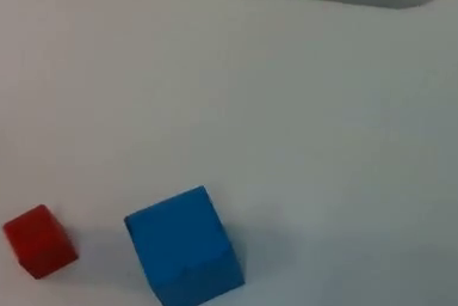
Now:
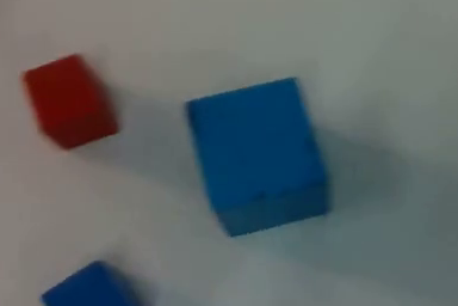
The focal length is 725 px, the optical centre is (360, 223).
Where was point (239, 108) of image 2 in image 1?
[162, 213]
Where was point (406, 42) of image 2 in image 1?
[286, 157]
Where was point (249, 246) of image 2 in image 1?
out of view
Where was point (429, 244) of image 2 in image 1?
[326, 293]
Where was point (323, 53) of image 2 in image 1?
[226, 175]
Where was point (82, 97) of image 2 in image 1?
[47, 233]
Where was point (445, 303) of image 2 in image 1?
out of view
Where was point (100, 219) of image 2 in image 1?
out of view
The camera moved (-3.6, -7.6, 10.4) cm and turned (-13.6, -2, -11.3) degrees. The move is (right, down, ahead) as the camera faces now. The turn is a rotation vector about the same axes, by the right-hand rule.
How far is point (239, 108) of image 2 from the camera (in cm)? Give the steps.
Match in image 1: (162, 213)
Lens distortion: small
Corrected for the turn = (162, 213) rotated by (13.6, 2, 11.3) degrees = (205, 1)
Disparity in y = 1 − 108 = -107 px
Pixels from centre = 1 − 223 = -222 px
Depth = (focal length × move down − pixels from centre × move ahead) / disparity = (725 × (-7.6) − (-222) × 10.4) / (-107) = (-5510 − (-2308.8)) / (-107) = -3201.2 / (-107) = 29.9 cm
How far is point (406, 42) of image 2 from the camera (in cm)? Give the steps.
Match in image 1: (286, 157)
Lens distortion: small
Corrected for the turn = (286, 157) rotated by (13.6, 2, 11.3) degrees = (341, -34)
Disparity in y = -34 − 42 = -76 px
Pixels from centre = -34 − 223 = -257 px
Depth = (focal length × move down − pixels from centre × move ahead) / disparity = (725 × (-7.6) − (-257) × 10.4) / (-76) = (-5510 − (-2672.8)) / (-76) = -2837.2 / (-76) = 37.3 cm
